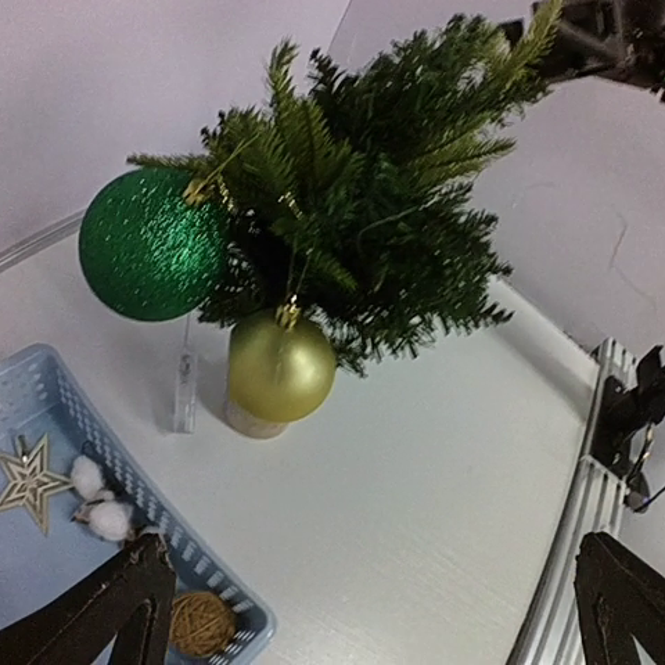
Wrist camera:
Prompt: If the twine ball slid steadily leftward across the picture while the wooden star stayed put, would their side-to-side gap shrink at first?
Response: yes

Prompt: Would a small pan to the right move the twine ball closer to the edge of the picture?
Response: yes

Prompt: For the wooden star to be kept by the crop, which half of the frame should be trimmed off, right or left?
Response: right

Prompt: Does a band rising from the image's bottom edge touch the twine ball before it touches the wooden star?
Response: yes

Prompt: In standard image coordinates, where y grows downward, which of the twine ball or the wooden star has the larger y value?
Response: the twine ball

